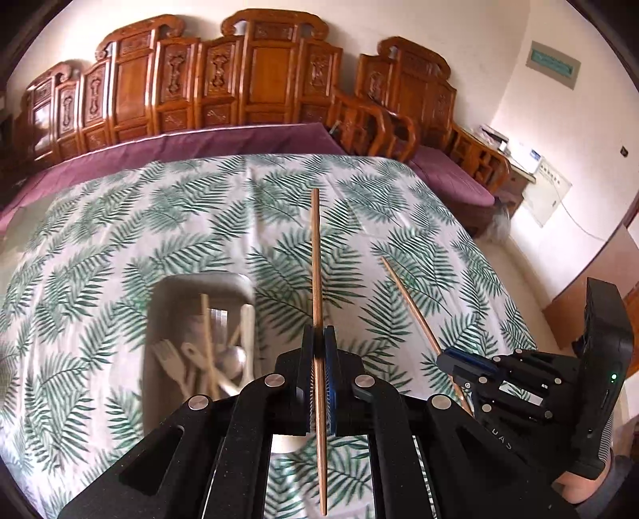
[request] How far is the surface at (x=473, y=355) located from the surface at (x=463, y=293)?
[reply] approximately 26.9 centimeters
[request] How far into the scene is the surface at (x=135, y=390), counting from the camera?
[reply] approximately 20.2 centimeters
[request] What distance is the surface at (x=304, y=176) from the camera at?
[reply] approximately 53.4 centimeters
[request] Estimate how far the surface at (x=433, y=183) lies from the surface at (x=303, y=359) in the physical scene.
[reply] approximately 100.2 centimeters
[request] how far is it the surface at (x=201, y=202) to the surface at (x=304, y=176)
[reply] approximately 23.9 centimeters
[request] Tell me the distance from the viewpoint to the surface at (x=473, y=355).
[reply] approximately 16.6 centimeters
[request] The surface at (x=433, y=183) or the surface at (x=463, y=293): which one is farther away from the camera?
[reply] the surface at (x=433, y=183)
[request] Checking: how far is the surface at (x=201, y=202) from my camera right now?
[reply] approximately 41.7 centimeters
